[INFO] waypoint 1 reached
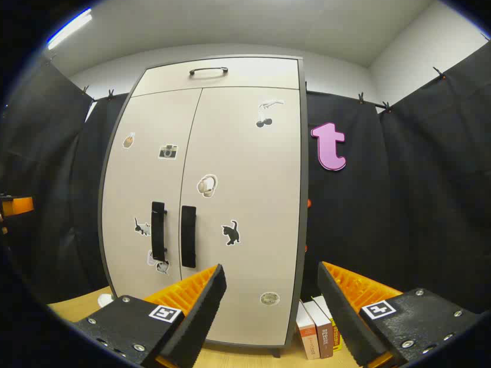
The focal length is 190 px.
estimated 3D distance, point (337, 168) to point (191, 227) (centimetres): 92
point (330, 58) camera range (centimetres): 200
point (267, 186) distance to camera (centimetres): 39
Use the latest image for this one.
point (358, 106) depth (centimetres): 109
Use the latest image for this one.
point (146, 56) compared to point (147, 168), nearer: point (147, 168)
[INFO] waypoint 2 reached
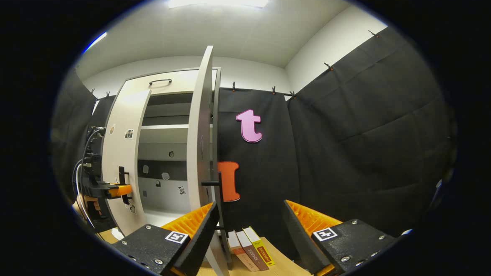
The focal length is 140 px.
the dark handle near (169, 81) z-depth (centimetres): 50
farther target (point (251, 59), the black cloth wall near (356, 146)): point (251, 59)
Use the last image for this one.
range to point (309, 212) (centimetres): 10
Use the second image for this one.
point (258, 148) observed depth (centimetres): 112
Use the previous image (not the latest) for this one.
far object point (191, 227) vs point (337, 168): point (337, 168)
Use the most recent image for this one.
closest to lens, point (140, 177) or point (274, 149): point (140, 177)
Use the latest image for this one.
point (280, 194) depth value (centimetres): 99
